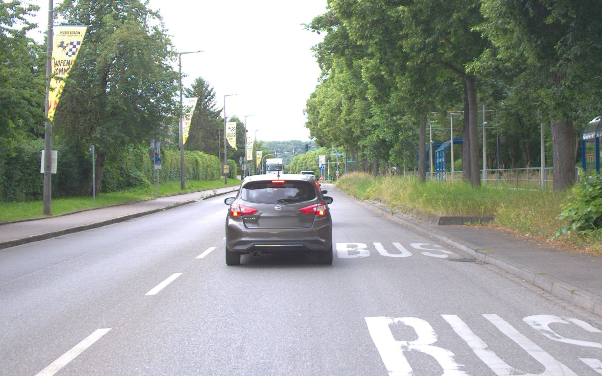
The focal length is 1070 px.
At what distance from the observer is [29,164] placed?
48.1 m

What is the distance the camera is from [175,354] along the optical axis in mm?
9126

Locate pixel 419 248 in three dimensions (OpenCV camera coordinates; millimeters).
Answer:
(2407, 1263, 21446)

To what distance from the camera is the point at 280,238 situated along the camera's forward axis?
54.9 feet

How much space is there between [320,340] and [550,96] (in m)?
16.7

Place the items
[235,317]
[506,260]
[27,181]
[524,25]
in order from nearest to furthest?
1. [235,317]
2. [506,260]
3. [524,25]
4. [27,181]

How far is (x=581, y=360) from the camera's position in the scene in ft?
28.7

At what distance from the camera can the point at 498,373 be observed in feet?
27.0

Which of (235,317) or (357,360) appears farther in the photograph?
(235,317)

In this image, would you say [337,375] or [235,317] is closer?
[337,375]

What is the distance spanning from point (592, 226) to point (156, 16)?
4030 cm

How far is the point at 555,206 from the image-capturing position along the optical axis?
2291cm

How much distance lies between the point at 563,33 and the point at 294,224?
8145mm

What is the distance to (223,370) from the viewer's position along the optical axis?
836 cm

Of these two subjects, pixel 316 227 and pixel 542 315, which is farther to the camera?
pixel 316 227

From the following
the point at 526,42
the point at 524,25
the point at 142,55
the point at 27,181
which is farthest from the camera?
the point at 142,55

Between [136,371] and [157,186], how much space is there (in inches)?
2535

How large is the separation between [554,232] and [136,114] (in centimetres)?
3859

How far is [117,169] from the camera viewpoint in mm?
70995

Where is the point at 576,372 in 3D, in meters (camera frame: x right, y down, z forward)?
(2.14, 1.44, 8.30)

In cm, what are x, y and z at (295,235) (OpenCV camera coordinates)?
(-5, 79, 1673)

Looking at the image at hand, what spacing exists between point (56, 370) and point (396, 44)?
24.9 m

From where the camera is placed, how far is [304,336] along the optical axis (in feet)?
33.2
